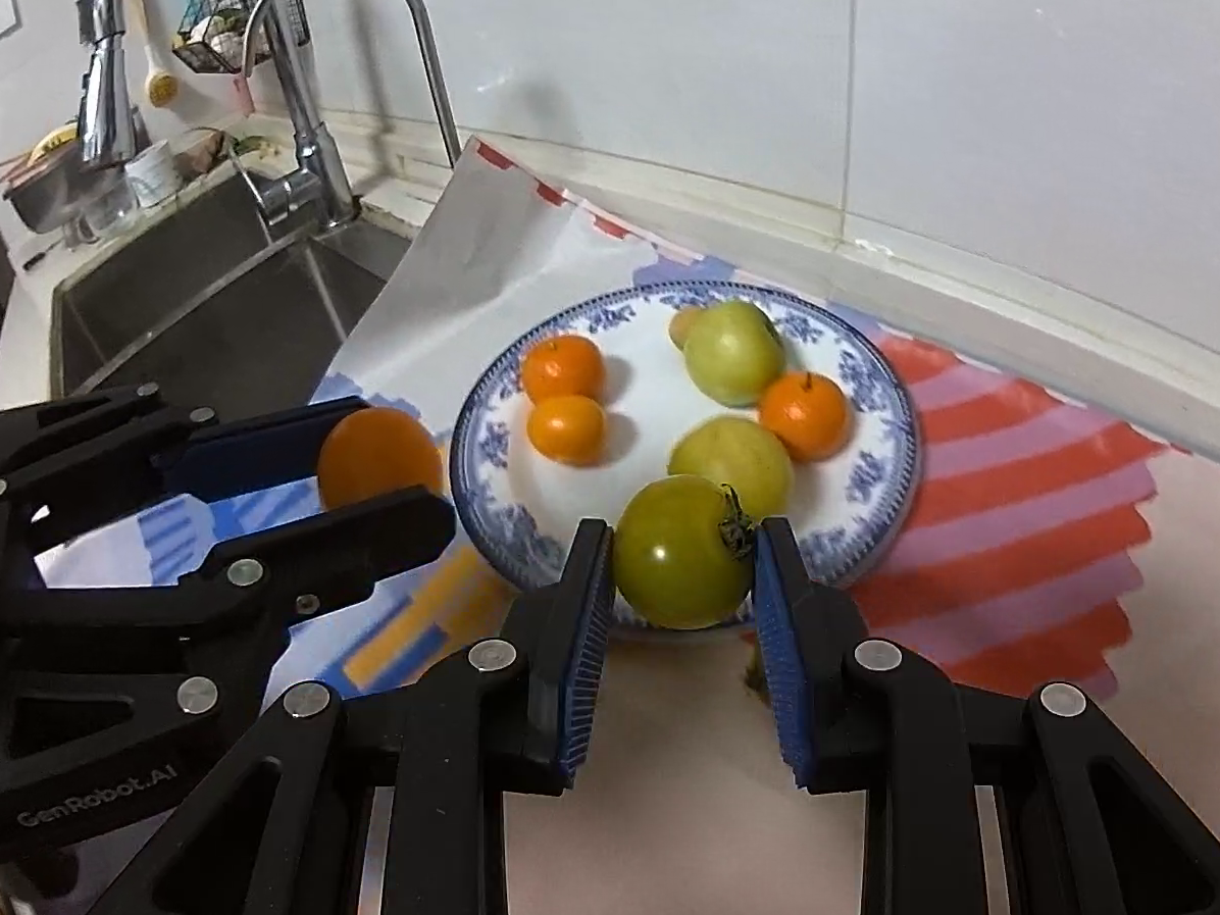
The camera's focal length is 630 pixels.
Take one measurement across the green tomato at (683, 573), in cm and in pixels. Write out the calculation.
Physical size ≈ 2.9 cm
Edge pixels: (659, 481), (698, 628)
Size in the image = sqrt((698 - 659)^2 + (628 - 481)^2) = 152 px
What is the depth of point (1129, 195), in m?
0.224
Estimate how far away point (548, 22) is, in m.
0.375
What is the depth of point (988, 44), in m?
0.228
